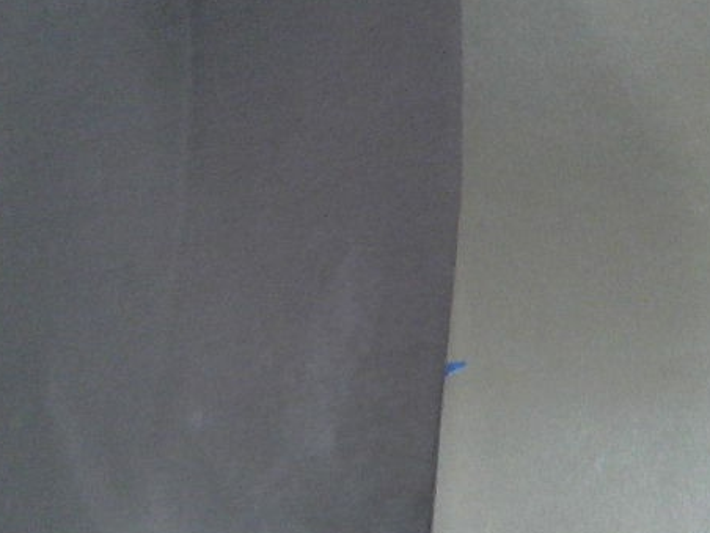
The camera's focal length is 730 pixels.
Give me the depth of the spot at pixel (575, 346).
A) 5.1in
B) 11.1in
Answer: B
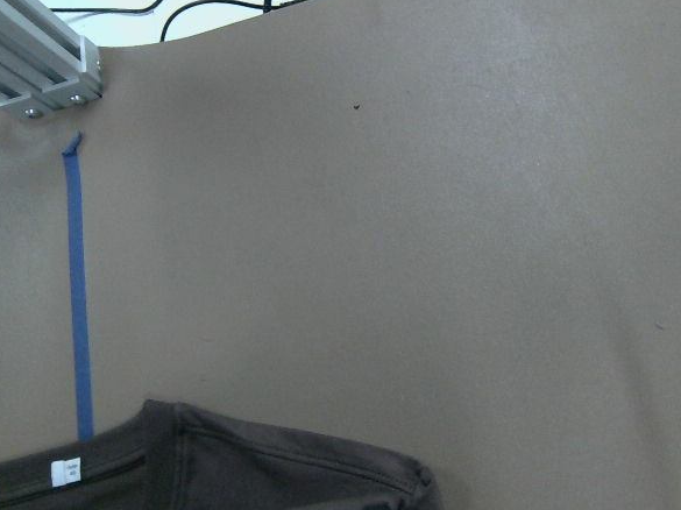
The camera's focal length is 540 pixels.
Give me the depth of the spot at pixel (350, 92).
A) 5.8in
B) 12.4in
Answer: B
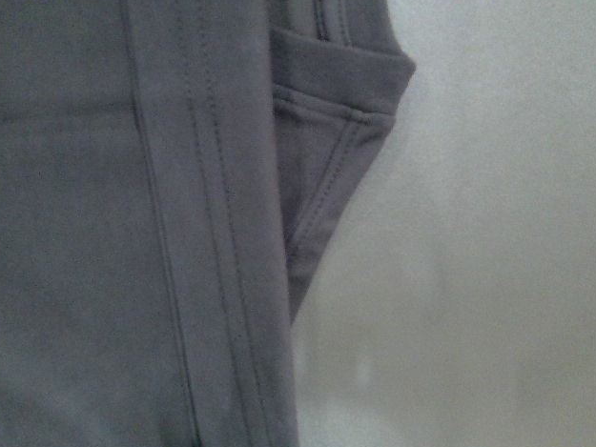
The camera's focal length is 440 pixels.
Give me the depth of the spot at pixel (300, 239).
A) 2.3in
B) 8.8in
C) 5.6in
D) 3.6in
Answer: C
